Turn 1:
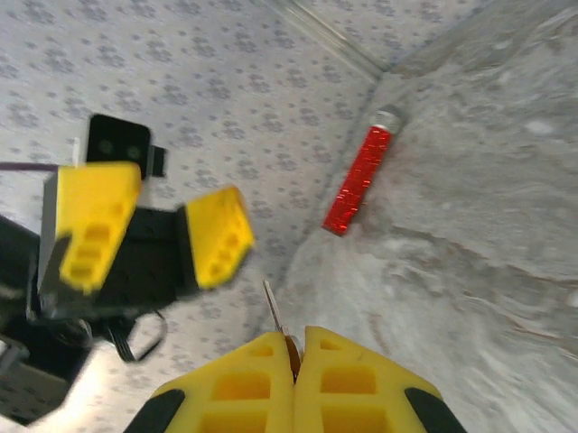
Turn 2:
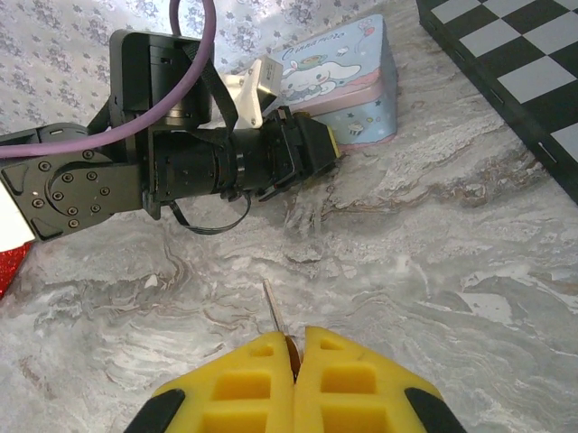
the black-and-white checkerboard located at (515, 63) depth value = 302 mm
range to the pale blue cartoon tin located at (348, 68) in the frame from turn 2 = 356 mm
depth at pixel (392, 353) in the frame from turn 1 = 360 mm
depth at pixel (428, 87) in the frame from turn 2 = 394 mm
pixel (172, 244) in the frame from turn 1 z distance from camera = 236 mm
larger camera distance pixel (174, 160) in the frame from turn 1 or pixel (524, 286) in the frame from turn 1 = pixel (174, 160) in the frame from turn 1
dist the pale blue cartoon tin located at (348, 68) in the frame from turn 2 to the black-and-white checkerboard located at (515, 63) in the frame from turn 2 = 148 mm
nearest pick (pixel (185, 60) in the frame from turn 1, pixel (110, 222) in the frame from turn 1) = pixel (110, 222) in the frame from turn 1
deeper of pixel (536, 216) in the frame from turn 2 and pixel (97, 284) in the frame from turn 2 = pixel (97, 284) in the frame from turn 2
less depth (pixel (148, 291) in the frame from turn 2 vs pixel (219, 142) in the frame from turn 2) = pixel (219, 142) in the frame from turn 2
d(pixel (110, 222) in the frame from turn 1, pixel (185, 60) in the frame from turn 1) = 631 mm
